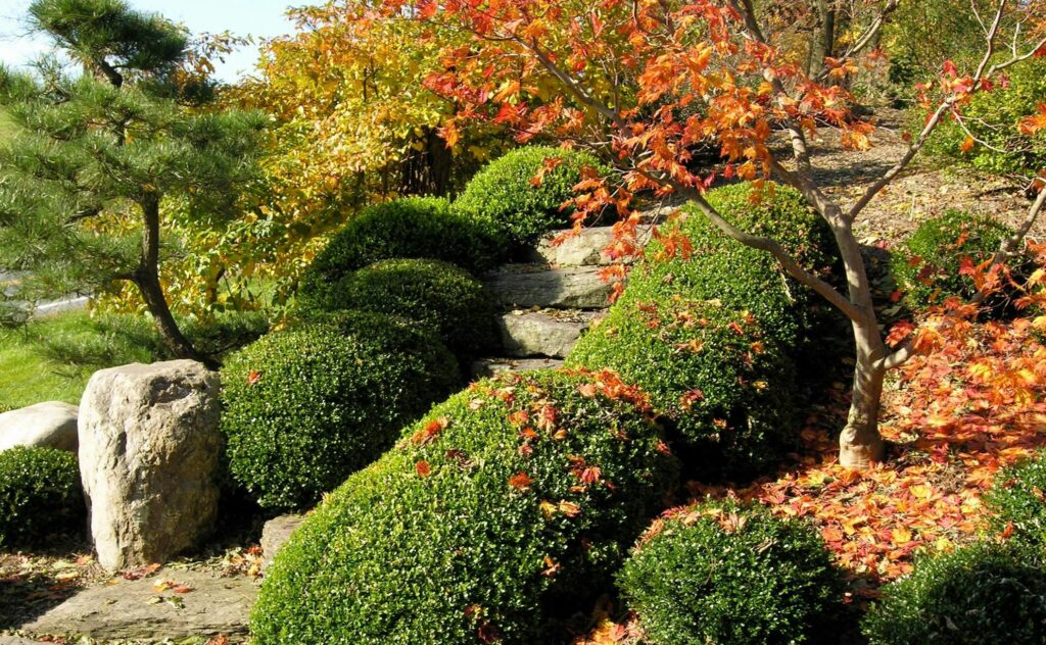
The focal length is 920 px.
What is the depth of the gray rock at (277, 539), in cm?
499.2
